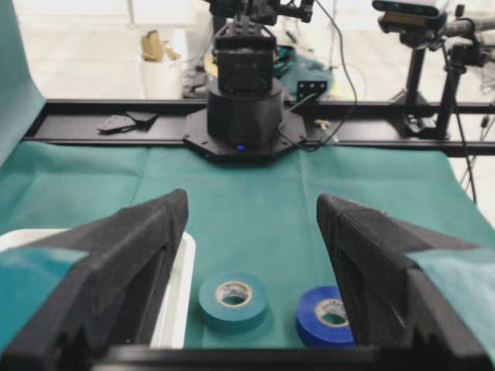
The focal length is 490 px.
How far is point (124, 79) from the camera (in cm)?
299.0
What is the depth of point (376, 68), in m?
2.979
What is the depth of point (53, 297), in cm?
9.0
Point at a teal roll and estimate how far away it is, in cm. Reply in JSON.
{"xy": [233, 297], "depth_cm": 52.9}
